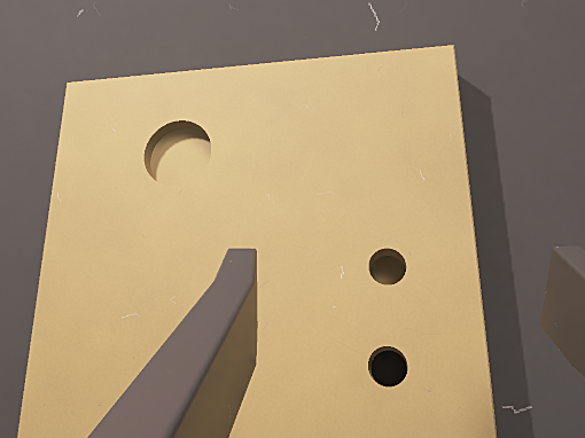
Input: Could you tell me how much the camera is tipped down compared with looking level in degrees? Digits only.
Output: 71
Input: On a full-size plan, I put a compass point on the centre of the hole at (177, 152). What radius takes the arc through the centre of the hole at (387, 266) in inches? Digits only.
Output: 3.5
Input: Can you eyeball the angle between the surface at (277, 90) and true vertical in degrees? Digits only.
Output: 90
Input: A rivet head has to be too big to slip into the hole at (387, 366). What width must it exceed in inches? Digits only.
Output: 0.5
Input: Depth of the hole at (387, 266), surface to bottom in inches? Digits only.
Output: 0.4
